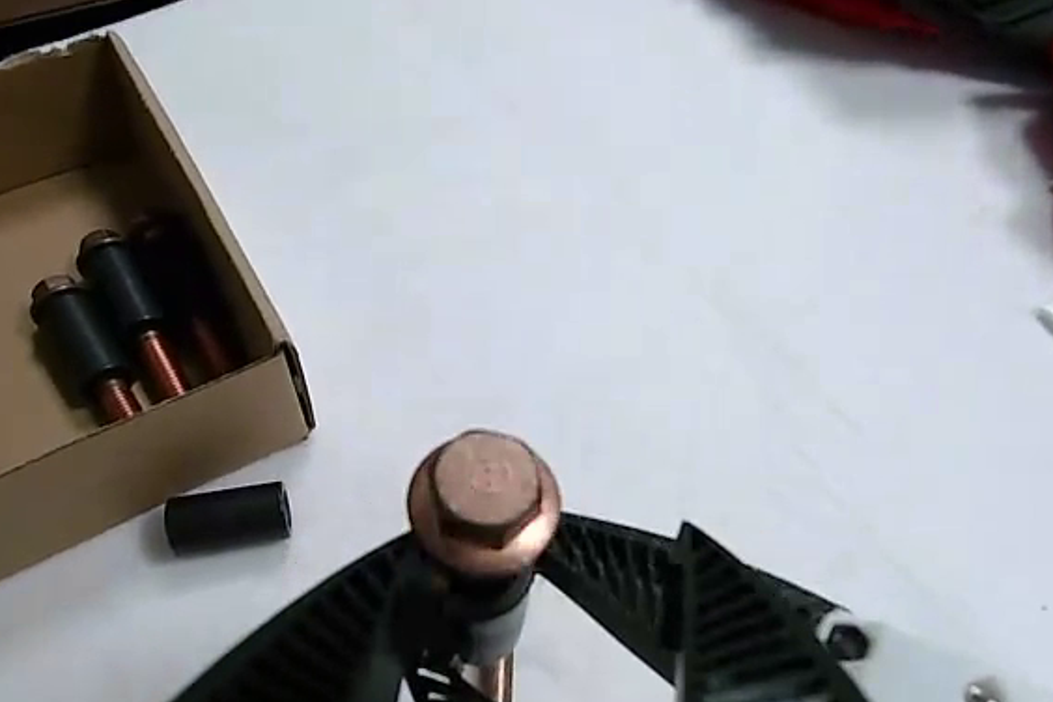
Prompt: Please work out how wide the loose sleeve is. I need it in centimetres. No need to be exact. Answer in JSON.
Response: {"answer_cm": 2}

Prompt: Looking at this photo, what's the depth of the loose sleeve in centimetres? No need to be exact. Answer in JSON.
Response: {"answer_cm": 26}

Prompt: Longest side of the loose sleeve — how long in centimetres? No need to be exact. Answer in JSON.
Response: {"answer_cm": 4}

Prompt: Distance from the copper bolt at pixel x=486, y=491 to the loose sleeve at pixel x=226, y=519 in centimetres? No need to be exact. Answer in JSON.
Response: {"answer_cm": 17}

